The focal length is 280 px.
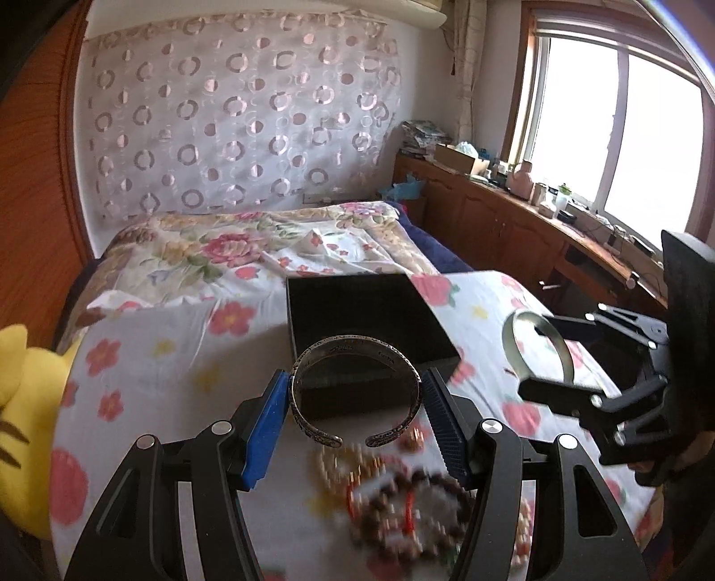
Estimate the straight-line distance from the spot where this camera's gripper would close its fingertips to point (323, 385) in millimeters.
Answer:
52

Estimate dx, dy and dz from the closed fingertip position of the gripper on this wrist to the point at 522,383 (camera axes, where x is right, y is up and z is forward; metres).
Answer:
(0.094, -0.010, 0.000)

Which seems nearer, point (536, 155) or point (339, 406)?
point (339, 406)

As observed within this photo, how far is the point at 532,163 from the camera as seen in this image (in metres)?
1.228

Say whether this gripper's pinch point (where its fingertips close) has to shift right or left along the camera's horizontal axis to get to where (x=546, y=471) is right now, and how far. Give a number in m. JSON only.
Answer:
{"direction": "right", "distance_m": 0.056}

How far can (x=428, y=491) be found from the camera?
0.168 m

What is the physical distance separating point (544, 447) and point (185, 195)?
2.084 meters

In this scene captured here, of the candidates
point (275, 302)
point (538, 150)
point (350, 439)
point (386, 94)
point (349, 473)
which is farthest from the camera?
point (386, 94)

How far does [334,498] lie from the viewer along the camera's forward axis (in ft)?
0.524

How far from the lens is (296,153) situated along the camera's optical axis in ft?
5.629

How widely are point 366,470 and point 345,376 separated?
74 millimetres

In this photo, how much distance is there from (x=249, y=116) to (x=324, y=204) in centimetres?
90.7

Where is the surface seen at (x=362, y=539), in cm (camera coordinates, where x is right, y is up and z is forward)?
(0.3, -15.7, 13.3)

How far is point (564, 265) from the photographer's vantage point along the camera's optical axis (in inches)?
40.76

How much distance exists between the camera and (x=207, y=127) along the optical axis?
1314mm

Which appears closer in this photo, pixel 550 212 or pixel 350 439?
pixel 350 439

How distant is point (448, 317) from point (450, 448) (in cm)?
27.6

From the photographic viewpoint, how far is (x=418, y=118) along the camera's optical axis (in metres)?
1.857

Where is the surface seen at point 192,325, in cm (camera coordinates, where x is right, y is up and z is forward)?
(-18.4, -2.4, 26.8)

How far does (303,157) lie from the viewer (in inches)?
69.14

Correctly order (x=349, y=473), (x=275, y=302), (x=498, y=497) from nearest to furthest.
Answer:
(x=498, y=497), (x=349, y=473), (x=275, y=302)

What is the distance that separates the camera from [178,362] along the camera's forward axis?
0.743 feet

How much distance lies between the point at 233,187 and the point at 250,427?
1.993 meters

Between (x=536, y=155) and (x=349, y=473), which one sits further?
(x=536, y=155)

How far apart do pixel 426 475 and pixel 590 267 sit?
139.5cm

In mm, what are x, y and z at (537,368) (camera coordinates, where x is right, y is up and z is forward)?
(223, -80, 280)

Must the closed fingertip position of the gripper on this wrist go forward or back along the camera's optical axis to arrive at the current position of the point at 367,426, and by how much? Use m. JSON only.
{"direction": "forward", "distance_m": 0.081}
